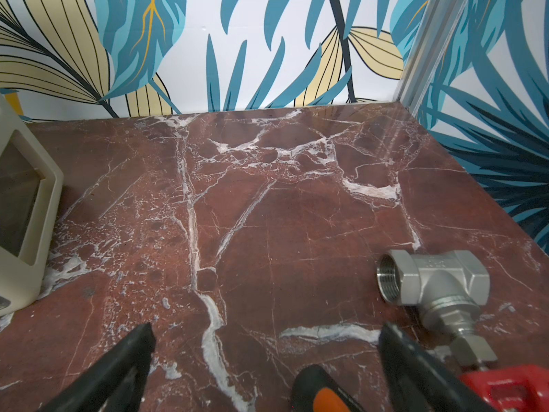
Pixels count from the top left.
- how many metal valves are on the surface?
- One
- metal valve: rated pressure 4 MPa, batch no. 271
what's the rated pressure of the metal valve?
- 4 MPa
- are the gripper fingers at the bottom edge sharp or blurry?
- Blurry
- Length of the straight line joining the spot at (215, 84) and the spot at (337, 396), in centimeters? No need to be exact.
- 42 cm
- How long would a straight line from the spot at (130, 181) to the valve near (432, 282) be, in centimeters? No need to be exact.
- 32 cm
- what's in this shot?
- A reddish-brown marbled surface with a metal valve with a red handle on the right, part of a beige object on the left, an orange and black object at the bottom, and leaf-patterned walls behind.
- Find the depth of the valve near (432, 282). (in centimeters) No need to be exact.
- 17 cm
